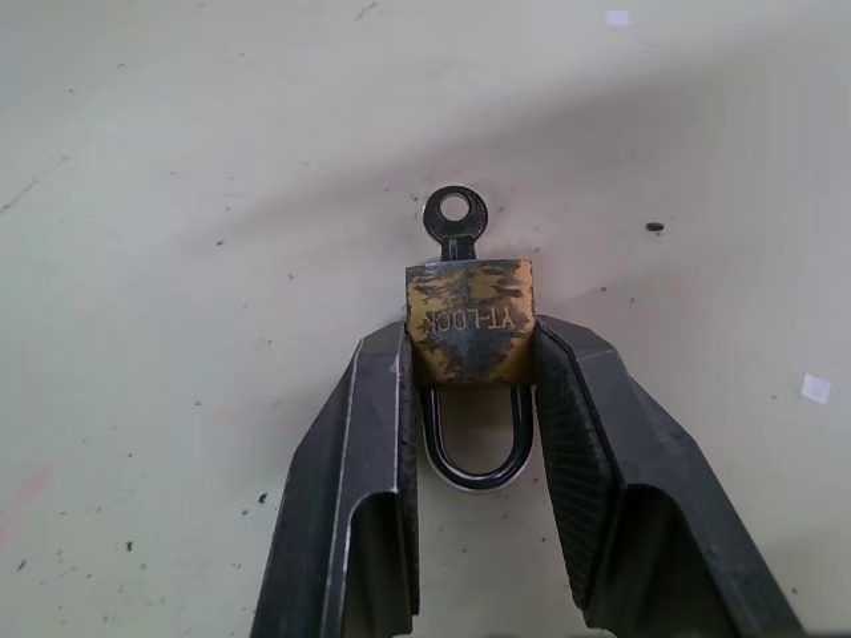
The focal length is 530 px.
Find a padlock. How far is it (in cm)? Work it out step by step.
Location: (471, 306)
Edge pixels: (467, 187), (476, 491)
Size in pixels = sqrt((476 - 467)**2 + (491 - 187)**2) = 304 px
Actual size ~ 5.8 cm
Distance = focal length * actual size / size in pixels = 530 * 5.8 / 304 = 10.1 cm
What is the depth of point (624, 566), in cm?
6.5
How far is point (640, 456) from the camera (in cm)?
6.2
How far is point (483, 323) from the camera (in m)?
0.09
